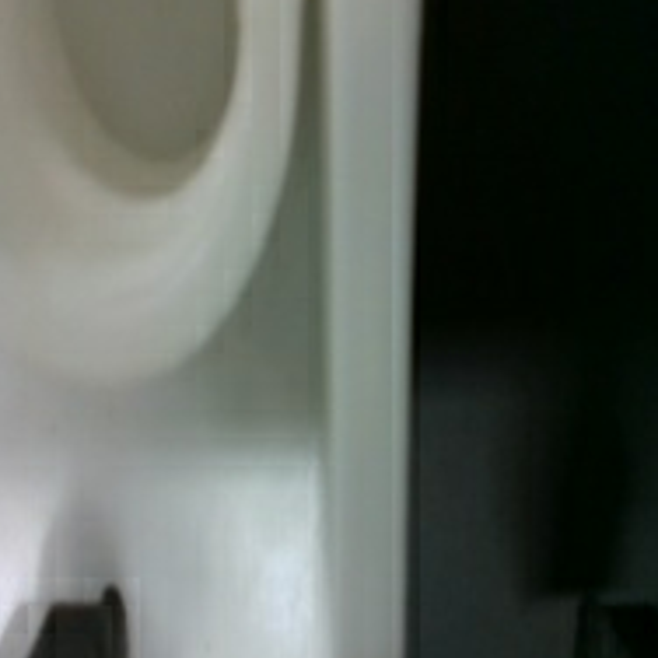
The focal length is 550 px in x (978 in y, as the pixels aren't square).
Query: How far would I have to move to get from the round socket located at x=127, y=138 to the surface at x=488, y=642 in a straight line? A rough figure will do. Write numbers in words.
Result: seventy-six millimetres
Query: Which one is more distant from the lens: the surface at x=159, y=138 or the surface at x=488, y=642?
Result: the surface at x=488, y=642
Query: The round socket located at x=127, y=138 is how far from the camera? A rough figure will do. Write numbers in words.
Result: seventy-six millimetres
Query: Give the depth of the surface at x=519, y=316 relative to the camera. A rough figure will do. Write numbers in words.
Result: eighty-seven millimetres
Query: Range to the surface at x=162, y=425? A rough figure will do. Write numbers in words.
Result: eighty-four millimetres
Query: i need the depth for the surface at x=481, y=470
A rough figure will do. Write numbers in words.
Result: ninety-two millimetres
Query: Tell me the distance between the camera and the surface at x=162, y=428. A rough figure will do. Write numbers in words.
Result: eighty-four millimetres
